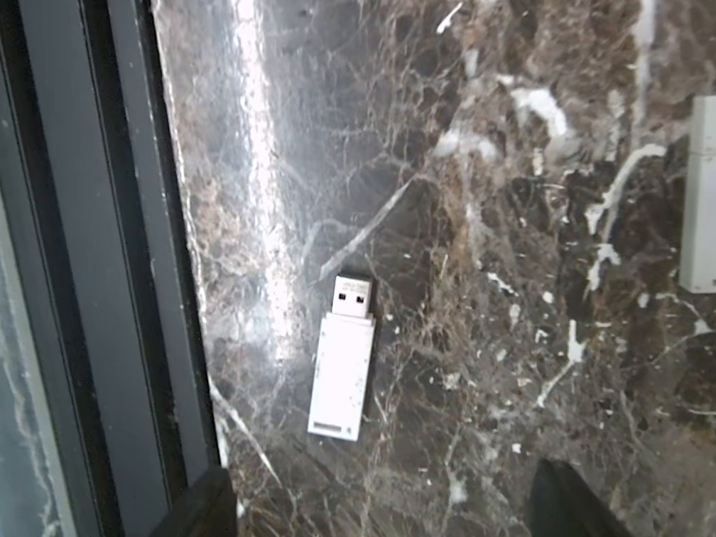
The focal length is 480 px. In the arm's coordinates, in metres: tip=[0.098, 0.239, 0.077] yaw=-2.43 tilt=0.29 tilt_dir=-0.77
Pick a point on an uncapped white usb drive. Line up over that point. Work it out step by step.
Uncapped white usb drive: at (343, 359)
Spot straight below the gripper: (396, 336)
Error right in the picture ≈ -0.018 m
Error up in the picture ≈ -0.006 m
Picture right, in the arm's axes = (cos(yaw), sin(yaw)) = (cos(-2.43), sin(-2.43)) = (-0.757, -0.653)
Picture up, in the arm's axes = (-sin(yaw), cos(yaw)) = (0.653, -0.757)
Move = error right · picture right + error up · picture up = -0.018 · (-0.757, -0.653) + (-0.006) · (0.653, -0.757) = (0.010, 0.016) m
Goal = tip + move = (0.098, 0.239) + (0.010, 0.016) = (0.108, 0.255) m
Distance to move = √(0.010² + 0.016²) = 0.019 m
Already lined up (within 0.02 m)? 0.019 < 0.02, so yes
